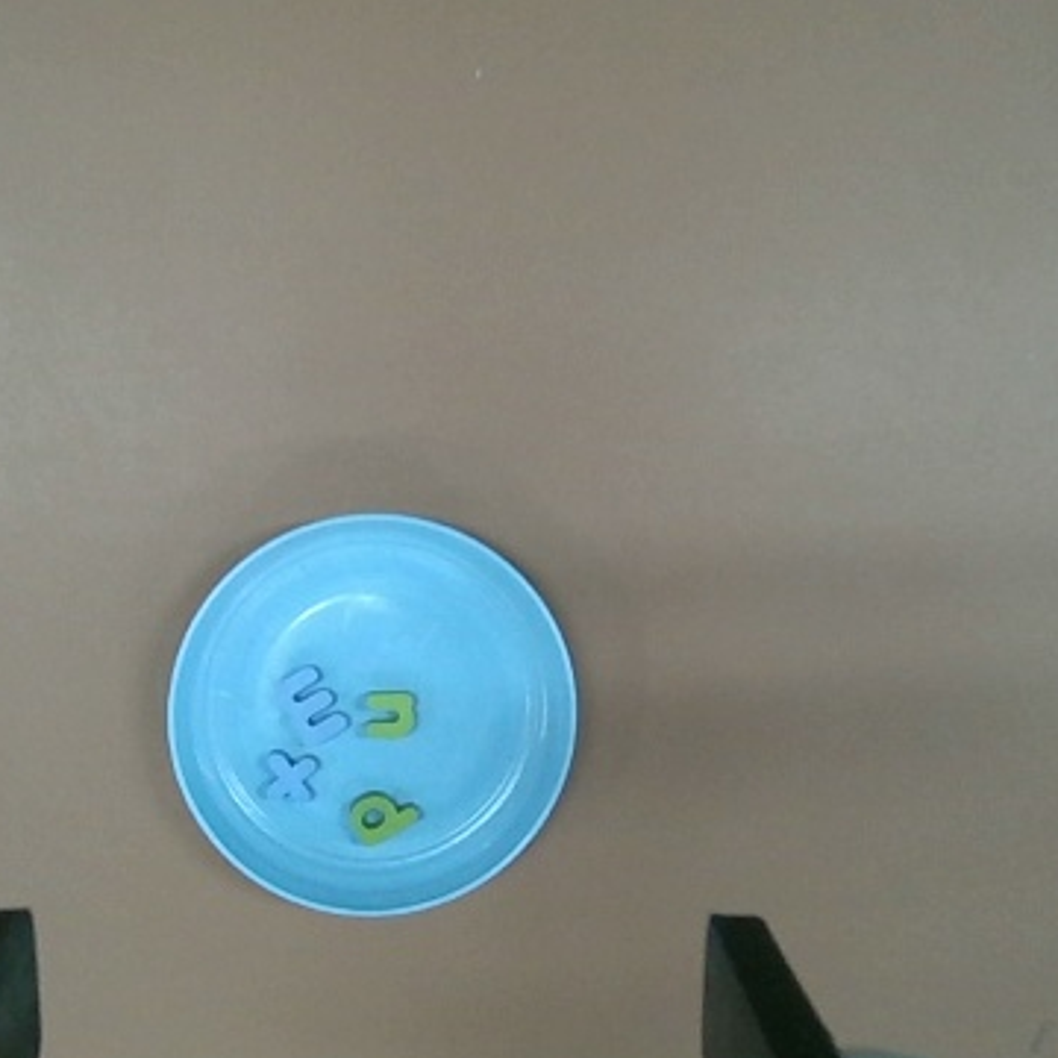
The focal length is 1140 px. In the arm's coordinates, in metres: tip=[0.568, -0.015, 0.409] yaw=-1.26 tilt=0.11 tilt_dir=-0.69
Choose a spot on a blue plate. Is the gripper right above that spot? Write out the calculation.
Blue plate: pixel (368, 683)
Where the gripper would land: (348, 651)
Gap right in the picture ~ 0.010 m
Gap up in the picture ~ -0.017 m
Picture right, in the arm's axes = (cos(yaw), sin(yaw)) = (cos(-1.26), sin(-1.26)) = (0.306, -0.952)
Picture up, in the arm's axes = (-sin(yaw), cos(yaw)) = (0.952, 0.306)
Move = gap right * picture right + gap up * picture up = 0.010 * (0.306, -0.952) + (-0.017) * (0.952, 0.306) = (-0.013, -0.015) m
Goal = tip + move = (0.568, -0.015) + (-0.013, -0.015) = (0.555, -0.030) m
Length of the move = sqrt((-0.013)**2 + (-0.015)**2) = 0.01985 m
Lined up (within 0.02 m)? 0.01985 < 0.02, so yes
